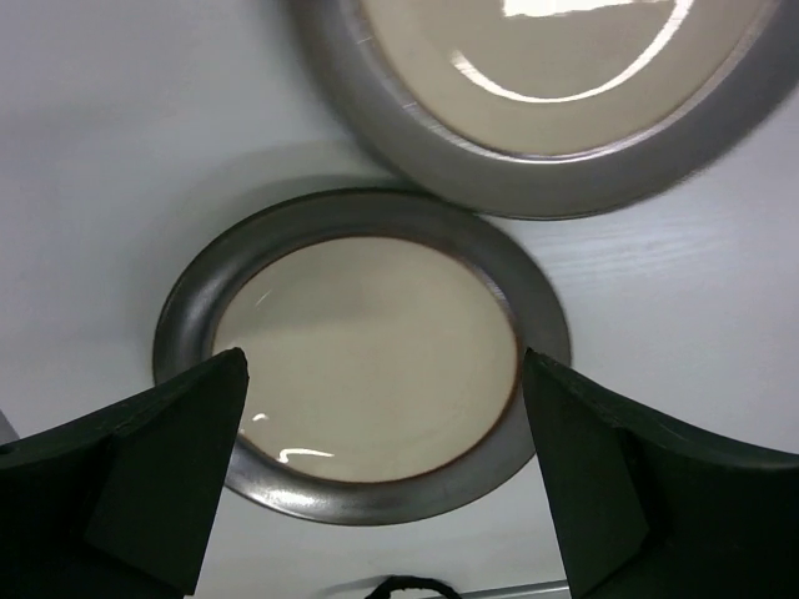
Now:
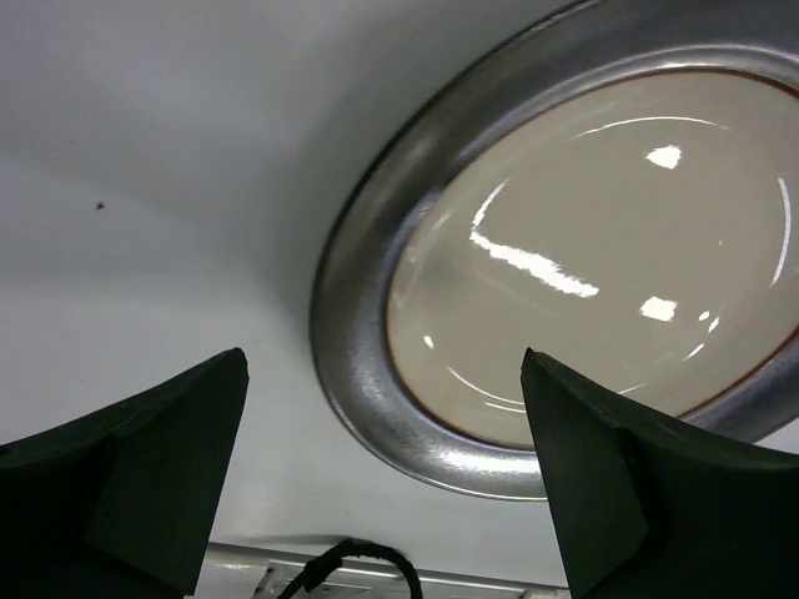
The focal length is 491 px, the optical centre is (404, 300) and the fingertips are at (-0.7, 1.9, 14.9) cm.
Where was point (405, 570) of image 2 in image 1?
[448, 595]
